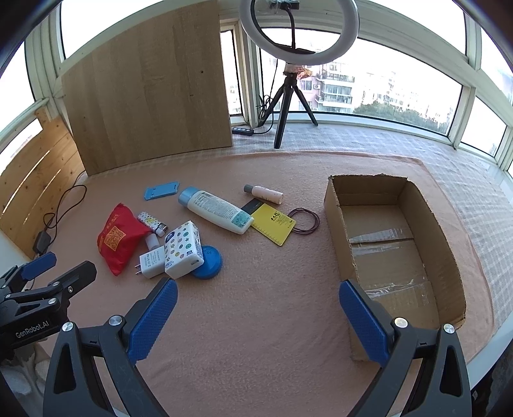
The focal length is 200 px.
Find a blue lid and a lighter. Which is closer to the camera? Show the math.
Blue lid: at (208, 261), depth ≈ 26.5 cm
Lighter: at (152, 222), depth ≈ 32.3 cm
Comparison: 26.5 < 32.3
Closer to the camera: blue lid
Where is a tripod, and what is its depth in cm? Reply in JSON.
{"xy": [287, 96], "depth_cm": 40.4}
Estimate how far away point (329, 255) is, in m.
0.27
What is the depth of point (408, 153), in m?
0.44
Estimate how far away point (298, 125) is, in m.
0.54
